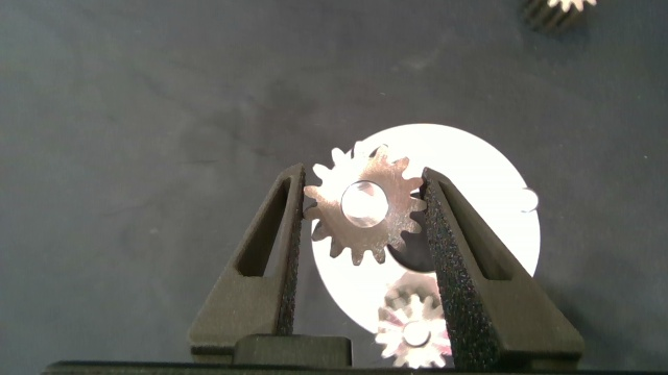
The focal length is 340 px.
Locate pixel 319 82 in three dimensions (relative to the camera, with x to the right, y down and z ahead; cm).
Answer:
(-0.9, -7.1, 23.1)

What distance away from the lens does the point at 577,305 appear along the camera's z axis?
20.3cm

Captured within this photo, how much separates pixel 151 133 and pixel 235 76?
0.235 feet

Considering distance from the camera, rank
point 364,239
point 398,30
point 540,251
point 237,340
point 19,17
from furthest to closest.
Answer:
point 19,17 > point 398,30 > point 540,251 > point 364,239 > point 237,340

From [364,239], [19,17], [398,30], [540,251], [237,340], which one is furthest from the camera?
[19,17]

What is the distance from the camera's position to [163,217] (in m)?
0.23

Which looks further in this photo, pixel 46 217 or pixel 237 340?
pixel 46 217

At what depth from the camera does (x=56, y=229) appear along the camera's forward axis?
0.777ft

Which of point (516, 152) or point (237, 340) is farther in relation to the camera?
point (516, 152)

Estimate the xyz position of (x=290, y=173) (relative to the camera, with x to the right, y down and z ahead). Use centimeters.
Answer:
(-1.4, -0.4, 11.0)

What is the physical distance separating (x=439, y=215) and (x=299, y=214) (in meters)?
0.04

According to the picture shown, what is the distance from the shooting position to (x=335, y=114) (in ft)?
0.75

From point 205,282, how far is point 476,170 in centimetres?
19.0

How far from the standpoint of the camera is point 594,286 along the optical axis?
0.668ft

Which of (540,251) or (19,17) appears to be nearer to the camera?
(540,251)

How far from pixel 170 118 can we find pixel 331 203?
0.585 feet

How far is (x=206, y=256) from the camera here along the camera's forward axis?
22.5cm

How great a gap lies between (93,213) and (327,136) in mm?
173

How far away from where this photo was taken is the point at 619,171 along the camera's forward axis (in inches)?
8.24

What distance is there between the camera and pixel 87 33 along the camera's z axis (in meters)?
0.25

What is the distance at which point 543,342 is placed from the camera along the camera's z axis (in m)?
0.06

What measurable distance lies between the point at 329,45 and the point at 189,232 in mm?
160

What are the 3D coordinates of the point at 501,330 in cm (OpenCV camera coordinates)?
(3.3, 2.8, 6.6)
